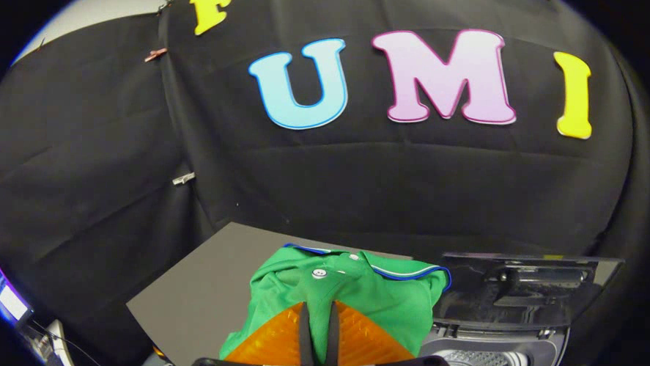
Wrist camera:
<question>Guess how far the surface at (265, 59) is from the lens.</question>
<answer>75.8 centimeters</answer>
<question>What depth would a depth sensor at the camera report for the surface at (421, 140)?</question>
<answer>70.6 centimeters</answer>
<question>Which sits further from the lens, the surface at (482, 137) or the surface at (362, 140)?</question>
<answer>The surface at (362, 140)</answer>
<question>What's the camera depth reading for the surface at (134, 177)?</question>
<answer>82.8 centimeters</answer>
